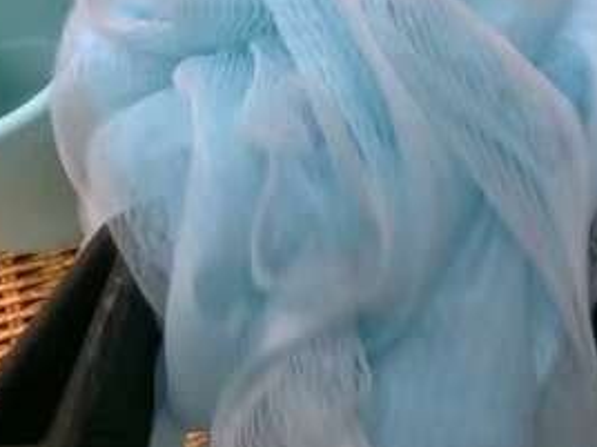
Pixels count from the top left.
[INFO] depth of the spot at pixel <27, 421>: 8.1 centimeters
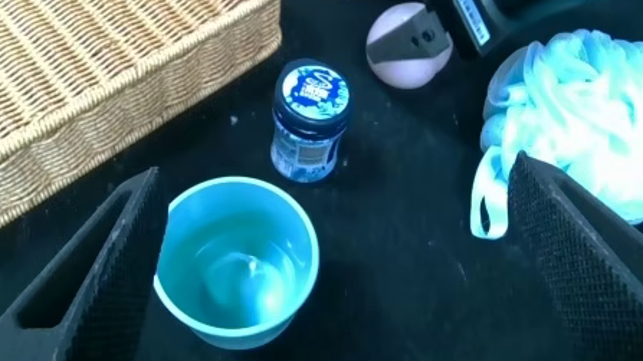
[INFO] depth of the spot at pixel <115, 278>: 8.6 centimeters
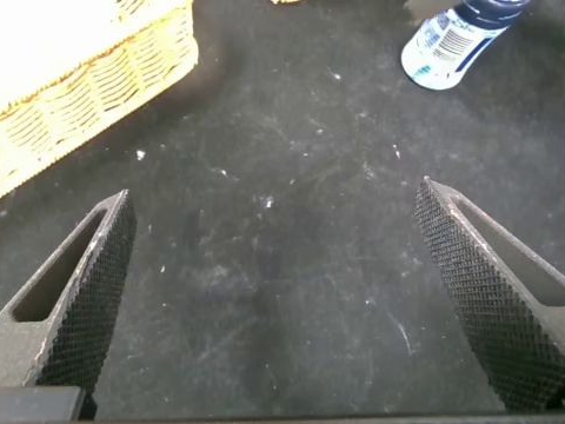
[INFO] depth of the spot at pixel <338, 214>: 25.3 centimeters
